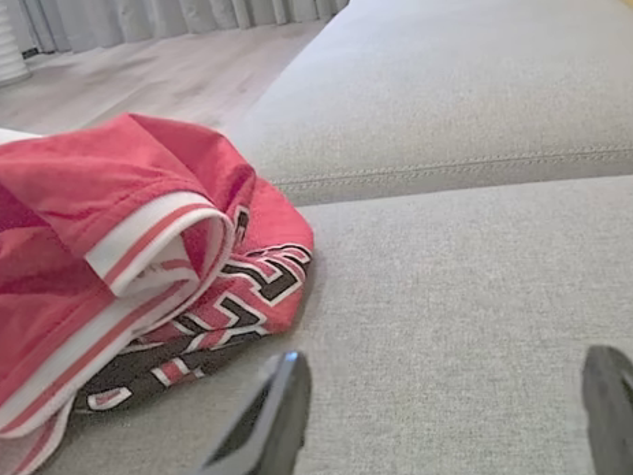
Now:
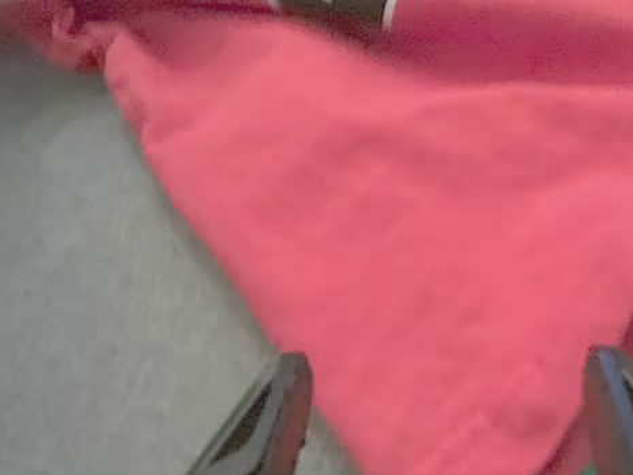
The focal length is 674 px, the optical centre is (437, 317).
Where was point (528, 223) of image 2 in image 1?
out of view
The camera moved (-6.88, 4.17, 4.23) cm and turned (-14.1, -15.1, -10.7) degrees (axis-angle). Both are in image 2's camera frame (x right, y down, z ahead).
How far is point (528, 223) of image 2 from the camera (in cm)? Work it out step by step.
Same point in image 1: out of view, so can't triangulate
Estimated depth ≈ 16.1 cm
